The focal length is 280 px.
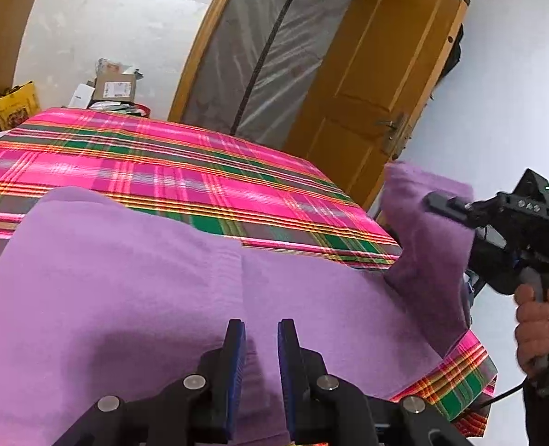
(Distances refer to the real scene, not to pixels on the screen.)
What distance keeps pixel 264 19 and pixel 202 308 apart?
1836 millimetres

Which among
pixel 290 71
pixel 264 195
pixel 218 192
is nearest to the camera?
pixel 218 192

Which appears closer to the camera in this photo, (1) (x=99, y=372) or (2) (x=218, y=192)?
(1) (x=99, y=372)

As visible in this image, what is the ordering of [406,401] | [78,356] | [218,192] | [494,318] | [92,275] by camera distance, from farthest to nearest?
[494,318] → [218,192] → [92,275] → [78,356] → [406,401]

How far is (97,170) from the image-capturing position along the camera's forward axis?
12.72 inches

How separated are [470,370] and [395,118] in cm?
96.4

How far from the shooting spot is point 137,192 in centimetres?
31.8

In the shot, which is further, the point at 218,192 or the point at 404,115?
the point at 404,115

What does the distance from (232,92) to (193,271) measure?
5.604ft

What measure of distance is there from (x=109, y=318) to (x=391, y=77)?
1.302 meters

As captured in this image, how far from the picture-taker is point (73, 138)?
0.382 metres

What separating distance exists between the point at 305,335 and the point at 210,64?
67.69 inches

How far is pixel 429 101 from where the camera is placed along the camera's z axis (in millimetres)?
1158

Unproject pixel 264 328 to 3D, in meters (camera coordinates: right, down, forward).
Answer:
(-0.006, 0.072, 0.182)

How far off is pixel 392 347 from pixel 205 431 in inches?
8.79

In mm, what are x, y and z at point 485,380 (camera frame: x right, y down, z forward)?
(301, 208, 265)

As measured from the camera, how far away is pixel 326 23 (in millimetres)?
1553

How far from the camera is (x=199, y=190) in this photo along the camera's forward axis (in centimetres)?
38.6

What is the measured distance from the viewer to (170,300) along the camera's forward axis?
165 millimetres

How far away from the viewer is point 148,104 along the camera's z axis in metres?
1.261

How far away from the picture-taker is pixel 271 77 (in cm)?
168.1

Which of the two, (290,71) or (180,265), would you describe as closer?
(180,265)

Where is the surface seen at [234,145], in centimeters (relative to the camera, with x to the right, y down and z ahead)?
(-9.8, -19.1, 67.3)
